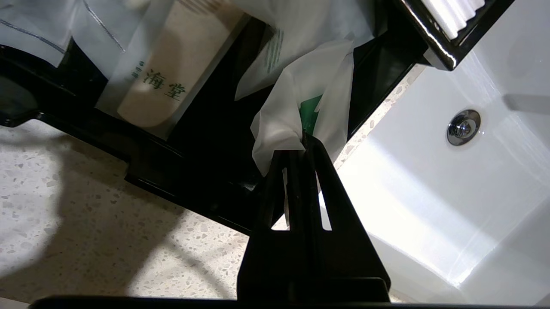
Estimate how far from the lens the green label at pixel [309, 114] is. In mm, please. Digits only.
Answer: 136
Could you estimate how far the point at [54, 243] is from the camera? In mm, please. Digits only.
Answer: 185
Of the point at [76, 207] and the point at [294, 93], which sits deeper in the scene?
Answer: point at [76, 207]
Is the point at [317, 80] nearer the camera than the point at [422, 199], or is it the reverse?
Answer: point at [317, 80]
